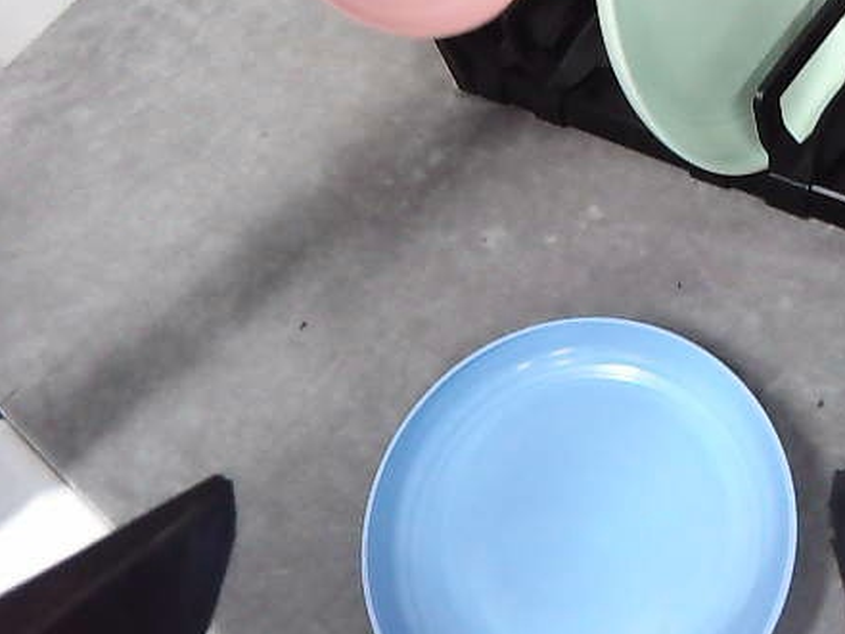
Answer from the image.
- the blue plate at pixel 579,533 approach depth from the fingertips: 0.23 meters.
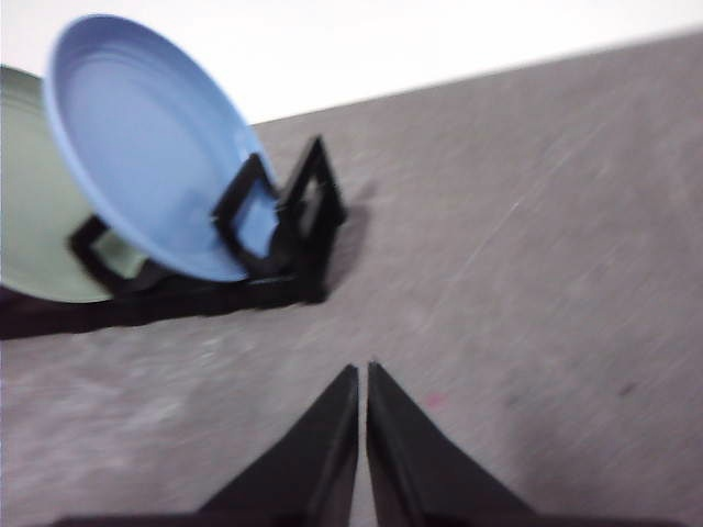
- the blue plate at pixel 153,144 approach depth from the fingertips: 0.26 meters.
